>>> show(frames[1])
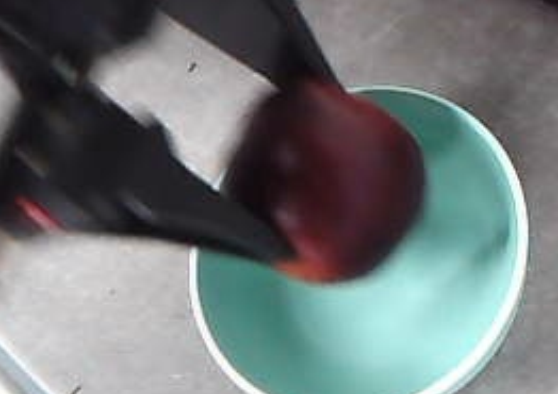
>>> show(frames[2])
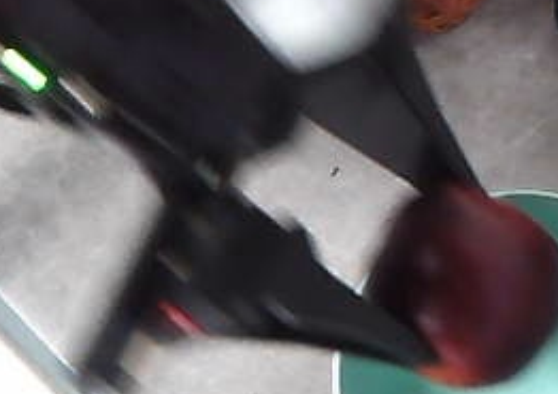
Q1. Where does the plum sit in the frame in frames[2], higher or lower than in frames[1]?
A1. Lower.

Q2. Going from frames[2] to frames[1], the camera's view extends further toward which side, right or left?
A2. Right.

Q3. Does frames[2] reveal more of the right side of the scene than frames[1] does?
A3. No.

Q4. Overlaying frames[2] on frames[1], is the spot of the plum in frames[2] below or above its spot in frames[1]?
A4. Below.

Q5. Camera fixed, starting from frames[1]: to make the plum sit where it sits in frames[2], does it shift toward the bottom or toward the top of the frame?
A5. Toward the bottom.

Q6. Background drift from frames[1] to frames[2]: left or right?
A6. Right.

